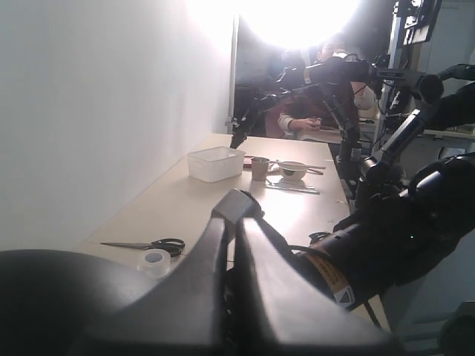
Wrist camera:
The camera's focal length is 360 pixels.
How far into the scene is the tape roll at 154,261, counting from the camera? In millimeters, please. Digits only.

735

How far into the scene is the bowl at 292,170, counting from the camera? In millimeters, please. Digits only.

1229

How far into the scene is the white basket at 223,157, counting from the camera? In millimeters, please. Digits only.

1267

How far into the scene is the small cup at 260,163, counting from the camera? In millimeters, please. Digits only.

1208

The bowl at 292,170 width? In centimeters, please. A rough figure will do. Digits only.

9

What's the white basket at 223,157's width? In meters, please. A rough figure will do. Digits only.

0.19

